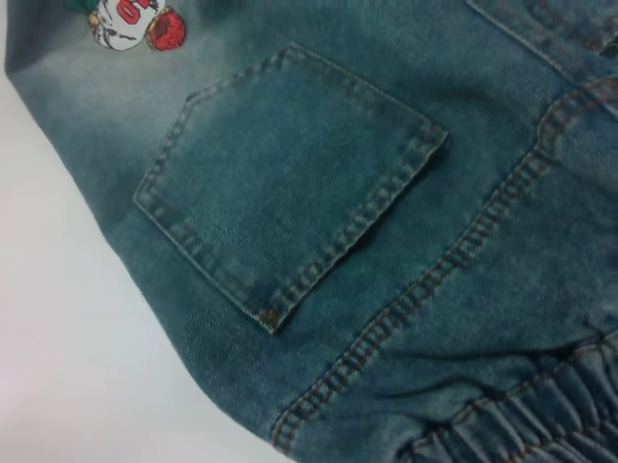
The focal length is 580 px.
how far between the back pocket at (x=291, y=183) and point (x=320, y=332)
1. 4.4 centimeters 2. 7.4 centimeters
2
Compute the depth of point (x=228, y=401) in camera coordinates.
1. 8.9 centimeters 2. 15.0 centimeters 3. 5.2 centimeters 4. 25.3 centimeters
4
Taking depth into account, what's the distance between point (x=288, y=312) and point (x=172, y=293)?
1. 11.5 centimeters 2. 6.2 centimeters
2
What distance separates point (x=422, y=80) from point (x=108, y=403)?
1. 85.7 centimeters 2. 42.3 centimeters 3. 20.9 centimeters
3
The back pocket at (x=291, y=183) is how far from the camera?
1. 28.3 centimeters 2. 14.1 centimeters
1
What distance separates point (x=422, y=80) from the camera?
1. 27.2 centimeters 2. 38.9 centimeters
1
